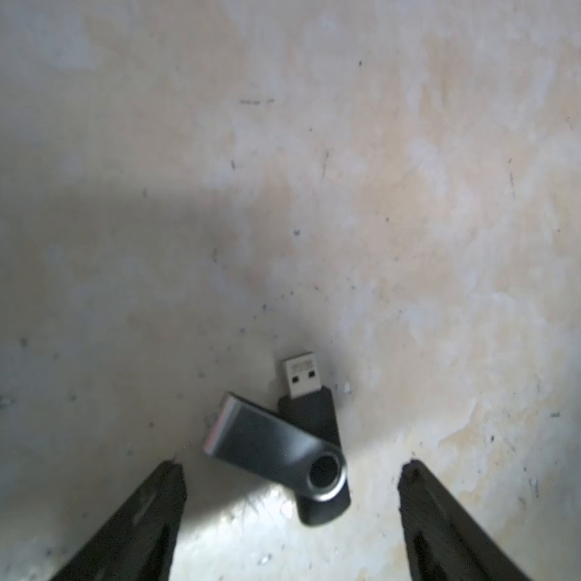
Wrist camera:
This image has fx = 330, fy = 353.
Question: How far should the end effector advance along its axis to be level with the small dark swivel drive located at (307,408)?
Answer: 1.3 centimeters

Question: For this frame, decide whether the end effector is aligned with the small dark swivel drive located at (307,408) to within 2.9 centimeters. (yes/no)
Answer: yes

